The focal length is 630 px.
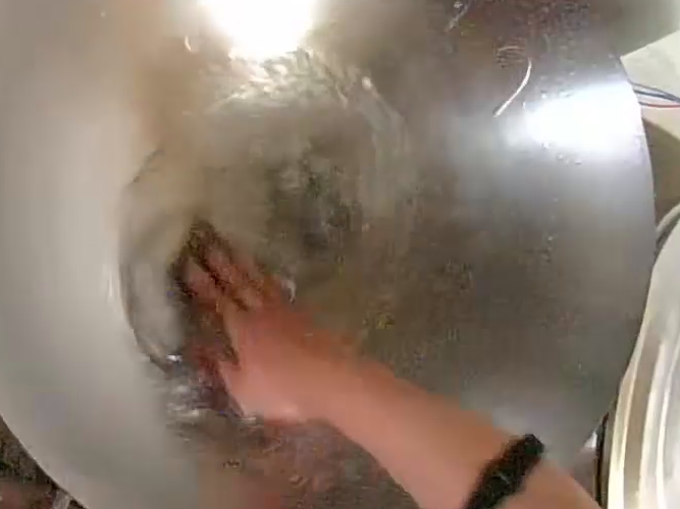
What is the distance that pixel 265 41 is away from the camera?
1.880 ft

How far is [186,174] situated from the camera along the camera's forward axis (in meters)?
0.538

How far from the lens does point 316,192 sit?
0.590 metres

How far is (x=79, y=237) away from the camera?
43.5 cm

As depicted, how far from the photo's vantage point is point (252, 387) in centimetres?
46.2

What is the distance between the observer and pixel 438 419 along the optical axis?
1.577 feet

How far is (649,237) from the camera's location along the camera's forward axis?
1.792 ft
